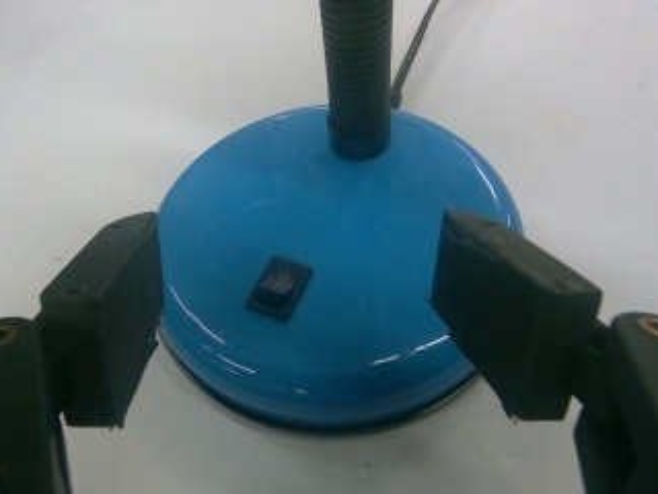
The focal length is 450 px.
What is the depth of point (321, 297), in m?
0.142
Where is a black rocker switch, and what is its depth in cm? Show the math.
Location: (280, 285)
Edges: (265, 313), (292, 262)
Apparent size = sqrt((292 - 265)**2 + (313 - 262)**2) = 58 px
Physical size ~ 2.0 cm
Distance from the camera = focal length * physical size / apparent size = 450 * 2.0 / 58 = 15.5 cm
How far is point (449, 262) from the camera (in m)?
0.096
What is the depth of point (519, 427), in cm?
13.4
